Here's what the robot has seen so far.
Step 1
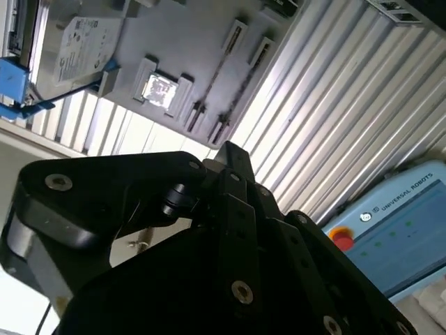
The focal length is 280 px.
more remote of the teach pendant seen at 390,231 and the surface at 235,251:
teach pendant seen at 390,231
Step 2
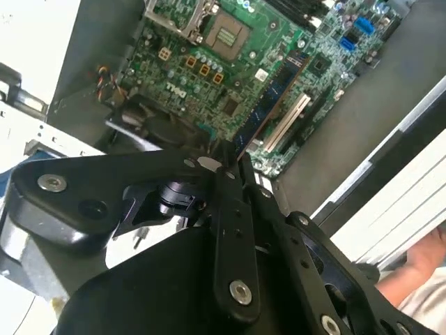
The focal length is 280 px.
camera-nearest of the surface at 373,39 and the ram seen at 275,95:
ram seen at 275,95
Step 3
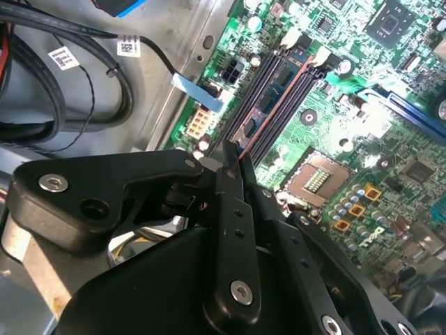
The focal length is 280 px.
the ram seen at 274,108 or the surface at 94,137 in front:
ram seen at 274,108
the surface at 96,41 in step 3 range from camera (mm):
180
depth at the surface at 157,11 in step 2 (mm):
302
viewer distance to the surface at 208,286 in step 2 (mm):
65
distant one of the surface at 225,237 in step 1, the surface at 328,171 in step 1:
surface at 328,171 in step 1
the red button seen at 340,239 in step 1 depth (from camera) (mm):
412
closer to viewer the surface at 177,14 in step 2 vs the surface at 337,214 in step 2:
surface at 337,214 in step 2
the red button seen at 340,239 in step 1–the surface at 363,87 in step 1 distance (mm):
220
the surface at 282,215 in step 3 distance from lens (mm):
112
